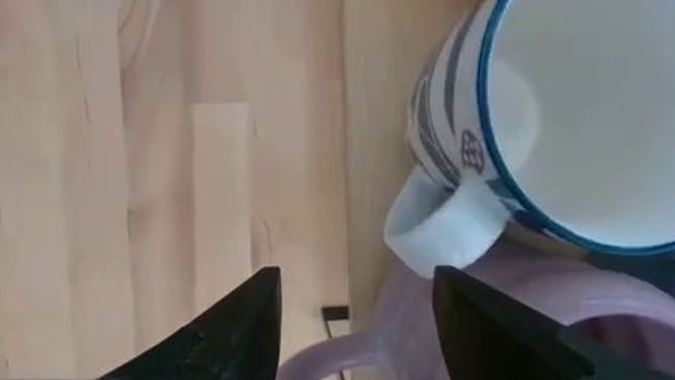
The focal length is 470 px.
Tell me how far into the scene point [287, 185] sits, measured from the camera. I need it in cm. I'd estimate 35.7 cm.
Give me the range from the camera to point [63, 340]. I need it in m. 0.341 m from the camera.
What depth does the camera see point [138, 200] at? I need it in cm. It's 34.3 cm away.
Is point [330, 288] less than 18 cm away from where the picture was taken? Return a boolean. false
